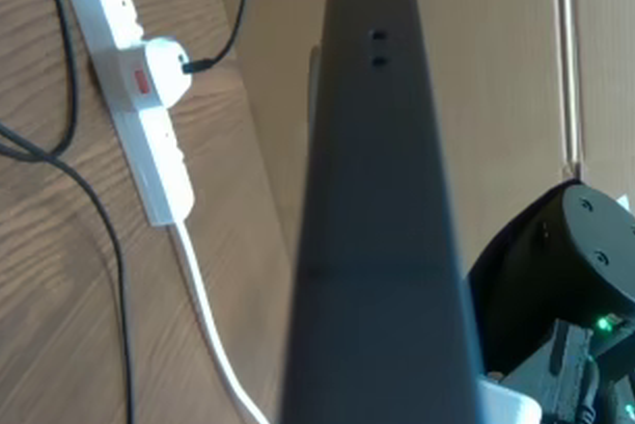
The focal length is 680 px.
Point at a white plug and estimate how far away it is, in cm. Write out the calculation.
Pixel: (137, 65)
Edge pixels: (109, 105), (189, 76)
Size in the image = √((189 − 109)² + (105 − 76)²) = 85 px
Actual size ≈ 6.7 cm
Distance from the camera = focal length × actual size ÷ size in the image = 680 × 6.7 ÷ 85 = 53.6 cm
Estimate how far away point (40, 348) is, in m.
0.412
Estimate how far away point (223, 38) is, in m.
0.858
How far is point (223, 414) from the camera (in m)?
0.684
